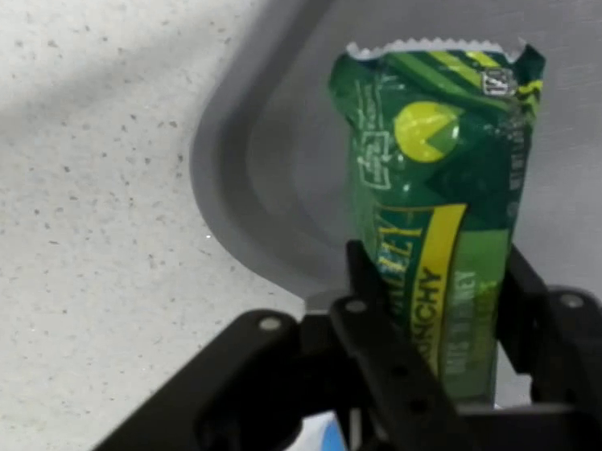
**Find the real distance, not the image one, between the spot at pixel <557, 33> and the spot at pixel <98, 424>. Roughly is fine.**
Approximately 292 mm.

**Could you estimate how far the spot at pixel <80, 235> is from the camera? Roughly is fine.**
Approximately 263 mm.

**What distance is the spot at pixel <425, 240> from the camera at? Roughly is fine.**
Approximately 132 mm.

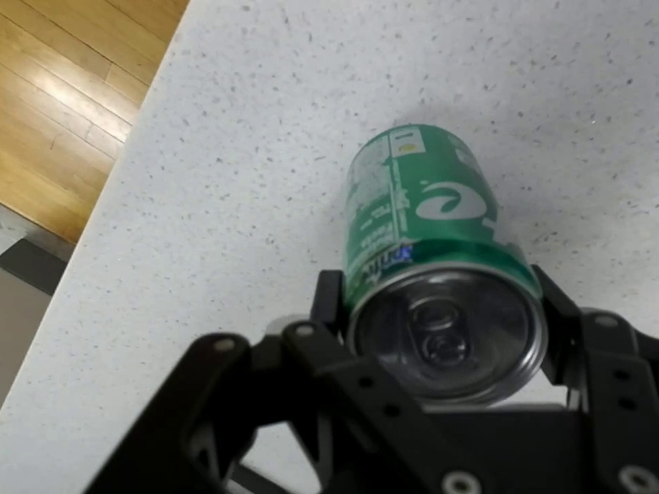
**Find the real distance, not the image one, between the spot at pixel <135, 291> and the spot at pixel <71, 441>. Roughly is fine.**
Approximately 213 mm.

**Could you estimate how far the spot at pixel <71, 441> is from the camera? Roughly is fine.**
Approximately 456 mm.

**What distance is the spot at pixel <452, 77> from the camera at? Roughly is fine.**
Approximately 227 mm.

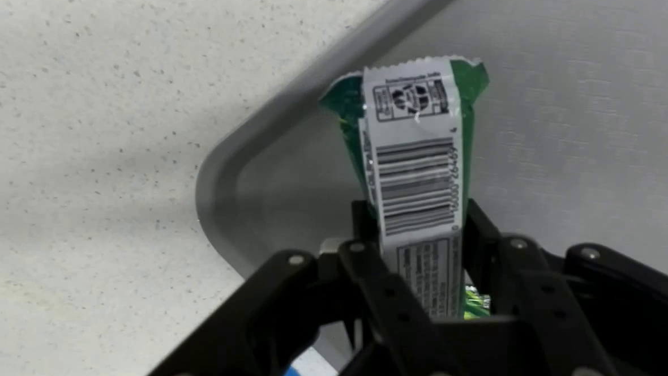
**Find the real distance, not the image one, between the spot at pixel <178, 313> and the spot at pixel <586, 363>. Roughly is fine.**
Approximately 296 mm.

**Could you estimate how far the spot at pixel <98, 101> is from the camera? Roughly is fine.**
Approximately 246 mm.

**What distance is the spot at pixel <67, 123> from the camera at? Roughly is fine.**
Approximately 255 mm.

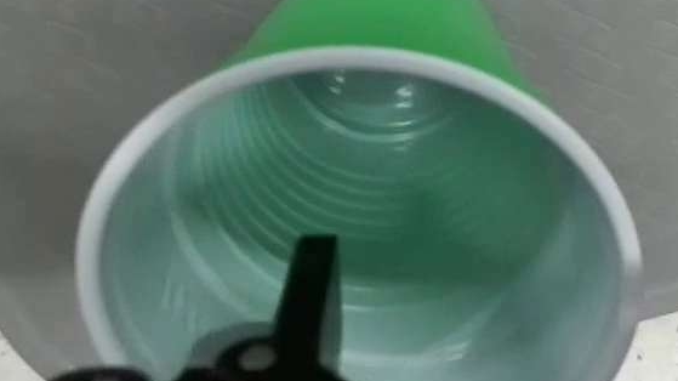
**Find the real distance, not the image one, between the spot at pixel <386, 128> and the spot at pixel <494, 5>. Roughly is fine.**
Approximately 45 mm.

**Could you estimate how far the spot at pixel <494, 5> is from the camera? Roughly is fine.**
Approximately 241 mm.

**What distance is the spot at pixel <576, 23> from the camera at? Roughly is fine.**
Approximately 242 mm.

